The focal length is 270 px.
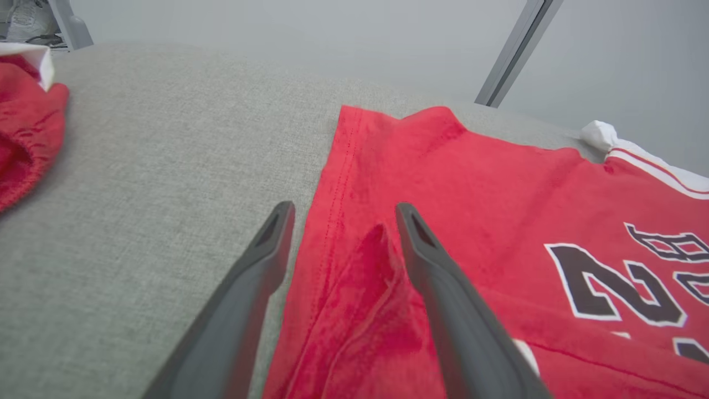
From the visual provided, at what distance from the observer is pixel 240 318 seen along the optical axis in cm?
6.3

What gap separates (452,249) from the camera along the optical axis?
15.1 centimetres

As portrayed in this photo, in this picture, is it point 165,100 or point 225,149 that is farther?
point 165,100

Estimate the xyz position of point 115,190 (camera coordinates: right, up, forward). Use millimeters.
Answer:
(-129, 2, 142)

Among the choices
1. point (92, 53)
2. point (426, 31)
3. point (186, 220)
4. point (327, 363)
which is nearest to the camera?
point (327, 363)

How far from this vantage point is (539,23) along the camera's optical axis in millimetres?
502

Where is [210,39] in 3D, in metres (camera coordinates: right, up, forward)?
(-0.317, 0.341, 0.589)

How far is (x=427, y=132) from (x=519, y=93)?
52.0 cm

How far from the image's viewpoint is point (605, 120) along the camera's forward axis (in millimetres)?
603

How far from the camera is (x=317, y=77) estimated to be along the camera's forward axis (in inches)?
11.44

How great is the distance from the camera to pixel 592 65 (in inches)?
20.97

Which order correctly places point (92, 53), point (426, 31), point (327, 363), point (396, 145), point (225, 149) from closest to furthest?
point (327, 363) → point (225, 149) → point (396, 145) → point (92, 53) → point (426, 31)

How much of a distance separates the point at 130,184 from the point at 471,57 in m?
0.604

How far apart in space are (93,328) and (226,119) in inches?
5.85

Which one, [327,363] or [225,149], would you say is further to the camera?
[225,149]

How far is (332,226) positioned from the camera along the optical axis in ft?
0.476

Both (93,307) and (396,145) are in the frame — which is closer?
(93,307)

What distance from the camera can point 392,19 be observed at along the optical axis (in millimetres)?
518

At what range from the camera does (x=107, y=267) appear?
0.116 meters

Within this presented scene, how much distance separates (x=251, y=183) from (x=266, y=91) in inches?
4.81

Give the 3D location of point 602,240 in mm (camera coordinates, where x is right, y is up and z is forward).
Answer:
(166, -31, 176)

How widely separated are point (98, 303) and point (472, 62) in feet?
2.126

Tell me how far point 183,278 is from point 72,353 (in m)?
0.044
